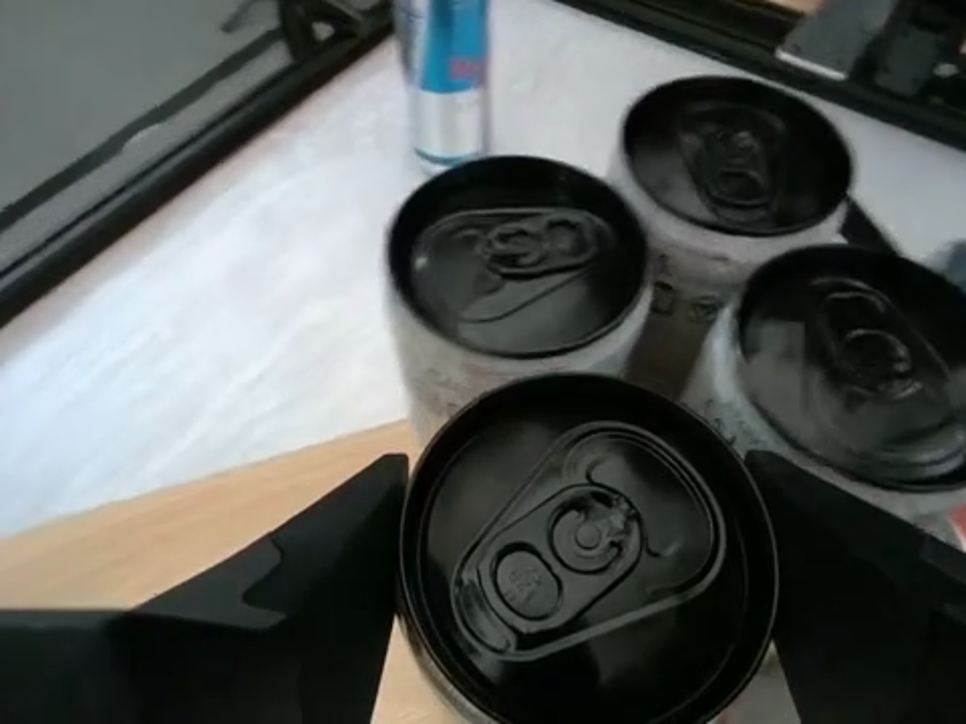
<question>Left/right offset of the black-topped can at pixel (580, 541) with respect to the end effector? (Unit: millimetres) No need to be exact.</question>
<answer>1 millimetre to the right</answer>
